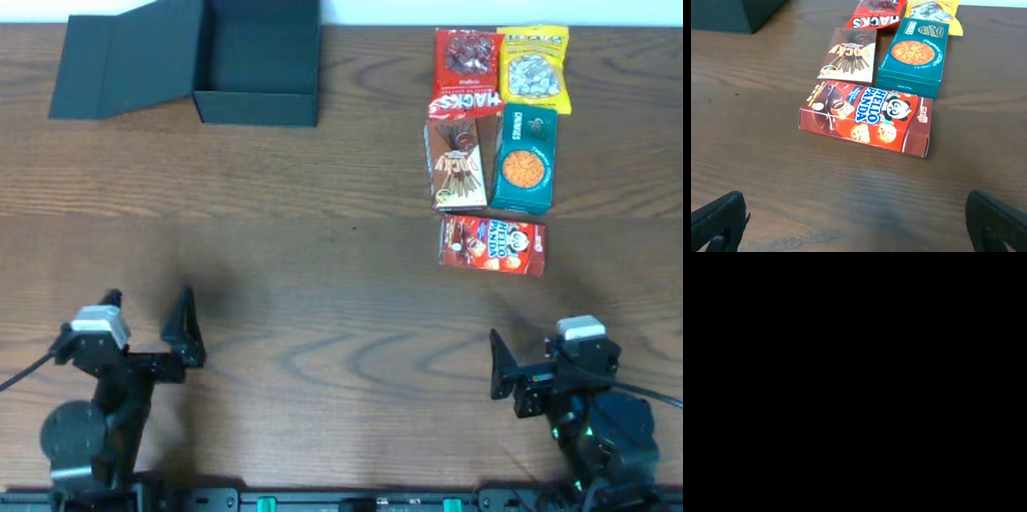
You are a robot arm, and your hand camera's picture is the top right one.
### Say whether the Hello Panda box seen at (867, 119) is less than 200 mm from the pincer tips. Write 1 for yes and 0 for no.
1

